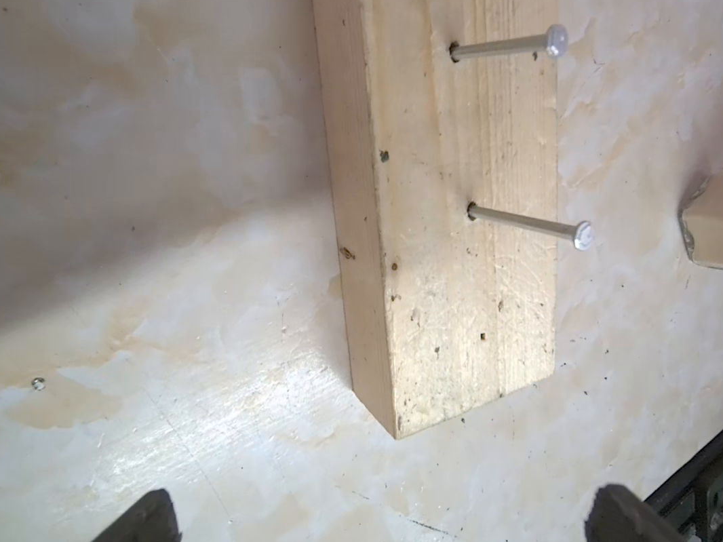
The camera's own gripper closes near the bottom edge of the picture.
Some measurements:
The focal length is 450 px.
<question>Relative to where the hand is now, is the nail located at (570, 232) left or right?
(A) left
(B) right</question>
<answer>(B) right</answer>
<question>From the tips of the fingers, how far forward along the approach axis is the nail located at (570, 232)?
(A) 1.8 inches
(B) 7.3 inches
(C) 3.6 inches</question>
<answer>(A) 1.8 inches</answer>
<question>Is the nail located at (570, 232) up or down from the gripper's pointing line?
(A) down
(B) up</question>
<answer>(B) up</answer>
